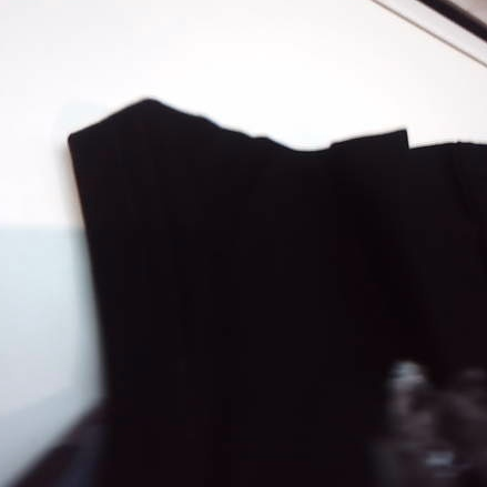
Input: How far must you still advance to be level with the black fabric located at (269, 273)?
Output: about 2.3 inches
